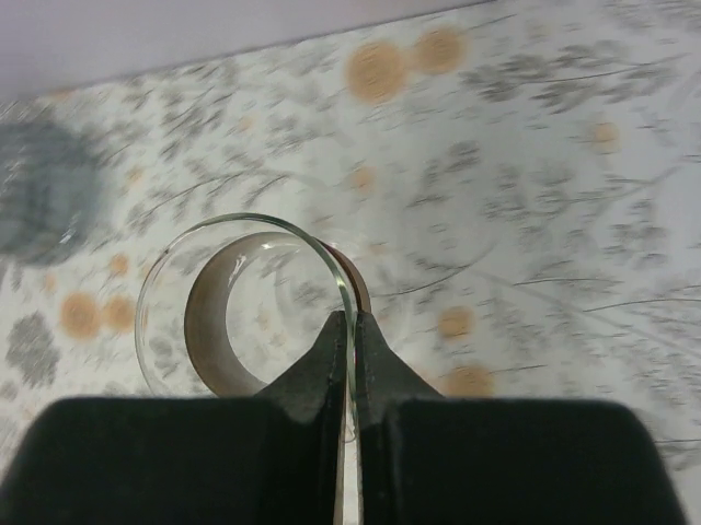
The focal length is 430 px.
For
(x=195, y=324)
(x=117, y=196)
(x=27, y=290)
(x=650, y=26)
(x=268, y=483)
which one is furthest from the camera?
(x=27, y=290)

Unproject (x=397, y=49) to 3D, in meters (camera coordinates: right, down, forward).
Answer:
(0.026, -0.134, 0.263)

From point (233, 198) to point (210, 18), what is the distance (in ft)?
0.363

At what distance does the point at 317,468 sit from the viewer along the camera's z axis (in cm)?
5.4

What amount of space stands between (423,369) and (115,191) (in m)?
0.262

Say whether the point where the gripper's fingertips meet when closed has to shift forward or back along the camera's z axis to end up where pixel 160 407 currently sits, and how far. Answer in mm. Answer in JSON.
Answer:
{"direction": "back", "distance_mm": 116}

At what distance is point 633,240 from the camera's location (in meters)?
0.231

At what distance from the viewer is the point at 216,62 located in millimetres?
298

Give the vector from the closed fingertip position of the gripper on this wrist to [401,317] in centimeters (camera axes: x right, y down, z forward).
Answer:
(3.1, 1.2, 11.9)

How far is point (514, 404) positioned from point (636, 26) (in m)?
0.277

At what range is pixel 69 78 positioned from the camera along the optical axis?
0.319m

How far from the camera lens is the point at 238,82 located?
0.294 meters

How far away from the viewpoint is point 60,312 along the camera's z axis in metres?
0.344

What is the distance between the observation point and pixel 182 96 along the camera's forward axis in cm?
30.6

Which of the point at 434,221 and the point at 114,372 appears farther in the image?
the point at 114,372

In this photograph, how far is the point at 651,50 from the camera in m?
0.226

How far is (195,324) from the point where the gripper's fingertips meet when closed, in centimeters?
6.5

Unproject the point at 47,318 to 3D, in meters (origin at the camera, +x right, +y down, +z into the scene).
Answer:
(-0.252, 0.042, 0.348)

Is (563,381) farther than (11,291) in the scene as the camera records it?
No

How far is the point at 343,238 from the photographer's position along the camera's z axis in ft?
0.907

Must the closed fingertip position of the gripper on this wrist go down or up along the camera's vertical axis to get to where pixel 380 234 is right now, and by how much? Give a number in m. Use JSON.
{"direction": "up", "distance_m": 0.040}

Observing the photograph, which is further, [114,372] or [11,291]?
[11,291]

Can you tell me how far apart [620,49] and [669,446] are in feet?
0.712

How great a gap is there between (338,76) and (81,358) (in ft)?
0.962

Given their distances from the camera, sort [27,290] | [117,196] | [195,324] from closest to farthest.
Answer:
1. [195,324]
2. [117,196]
3. [27,290]

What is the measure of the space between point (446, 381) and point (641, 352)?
0.107 m

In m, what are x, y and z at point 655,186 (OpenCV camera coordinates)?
(0.161, -0.043, 0.227)
